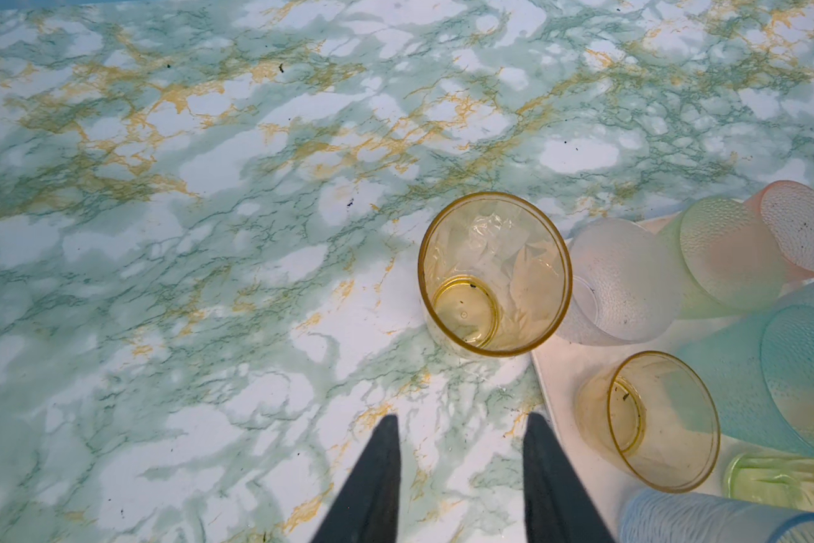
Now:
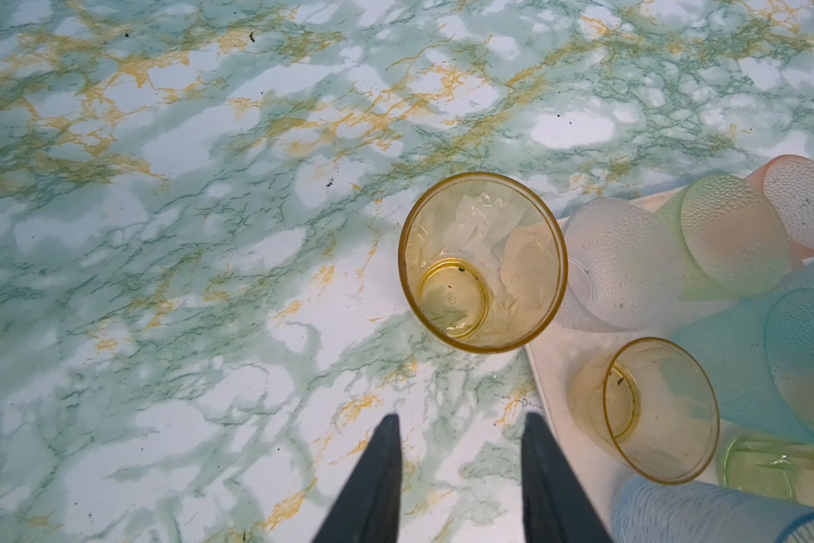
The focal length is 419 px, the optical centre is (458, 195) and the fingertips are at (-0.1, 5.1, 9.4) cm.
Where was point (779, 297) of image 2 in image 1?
[774, 313]
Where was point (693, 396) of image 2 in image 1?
[695, 409]
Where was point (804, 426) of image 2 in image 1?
[802, 439]
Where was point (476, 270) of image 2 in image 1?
[487, 287]
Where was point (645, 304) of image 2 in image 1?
[647, 320]
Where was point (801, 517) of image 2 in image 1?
[793, 518]
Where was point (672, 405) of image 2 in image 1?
[674, 420]
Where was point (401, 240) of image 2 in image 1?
[420, 254]
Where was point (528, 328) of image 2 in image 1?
[535, 334]
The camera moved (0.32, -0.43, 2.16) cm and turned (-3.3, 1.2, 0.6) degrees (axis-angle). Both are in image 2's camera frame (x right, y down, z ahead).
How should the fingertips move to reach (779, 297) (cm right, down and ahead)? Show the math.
Same point in image 1: (774, 313)
Lens distortion: small
With the camera's turn undone = (774, 313) rotated by (3.3, -1.2, -0.6) degrees = (757, 283)
Parallax in x = 757 - 779 = -22 px
Pixels from centre = 757 - 458 = 299 px
Depth = (focal length · move right - pixels from centre · move ahead) / parallax = (419 · 0.32 - 299 · 2.16) / (-22) = (134.08 - 645.84) / (-22) = -511.76 / (-22) = 23.3 cm
Right of the camera ≈ 17.8 cm
Down from the camera ≈ 5.4 cm
Offset = (right, down, depth) - fingertips = (17.8, 5.4, 23.3) - (-0.1, 5.1, 9.4) = (17.9, 0.3, 13.9) cm
If I closed now, would that point be between the fingertips? no
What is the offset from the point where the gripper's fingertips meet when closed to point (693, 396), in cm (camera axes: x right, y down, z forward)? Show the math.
Same point in image 1: (695, 409)
Lens distortion: small, but non-square pixels can throw off triangulation
Depth ≈ 26.4 cm
Right of the camera ≈ 14.8 cm
Down from the camera ≈ 11.9 cm
Offset = (right, down, depth) - fingertips = (14.8, 11.9, 26.4) - (-0.1, 5.1, 9.4) = (14.9, 6.8, 17.0) cm
If I closed now, would that point be between the fingertips? no
